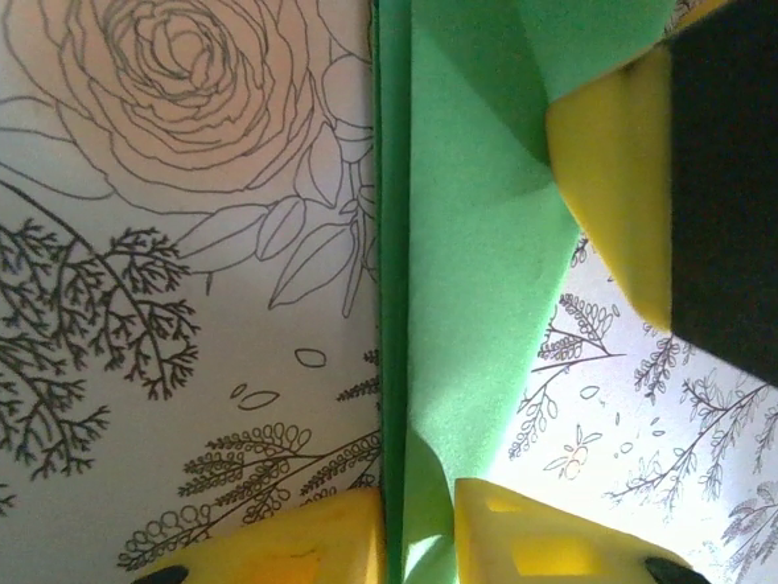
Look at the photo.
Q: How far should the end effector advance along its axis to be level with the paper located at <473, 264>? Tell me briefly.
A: Estimated 19 millimeters.
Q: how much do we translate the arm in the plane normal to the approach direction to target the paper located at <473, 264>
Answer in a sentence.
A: 11 millimeters to the right and 39 millimeters up should do it.
